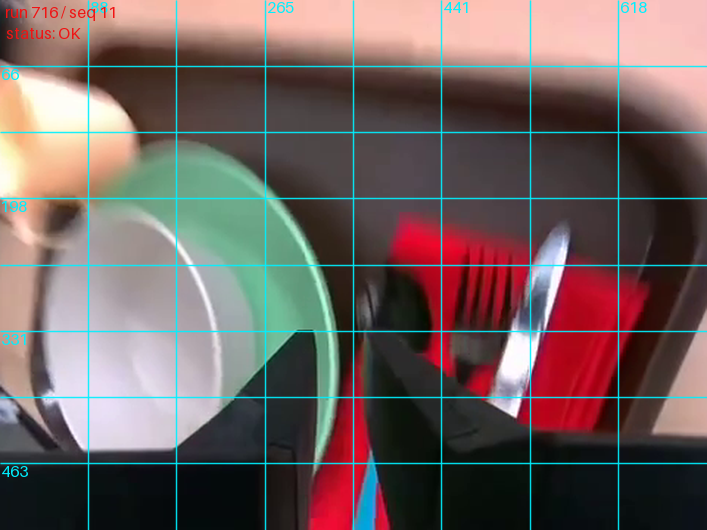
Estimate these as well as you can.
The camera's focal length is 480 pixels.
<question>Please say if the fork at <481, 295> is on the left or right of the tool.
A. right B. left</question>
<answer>A. right</answer>
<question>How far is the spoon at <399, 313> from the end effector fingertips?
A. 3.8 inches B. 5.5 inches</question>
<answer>B. 5.5 inches</answer>
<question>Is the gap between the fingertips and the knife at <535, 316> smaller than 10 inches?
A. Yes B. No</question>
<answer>A. Yes</answer>
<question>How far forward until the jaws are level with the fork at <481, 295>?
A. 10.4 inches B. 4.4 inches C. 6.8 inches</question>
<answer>B. 4.4 inches</answer>
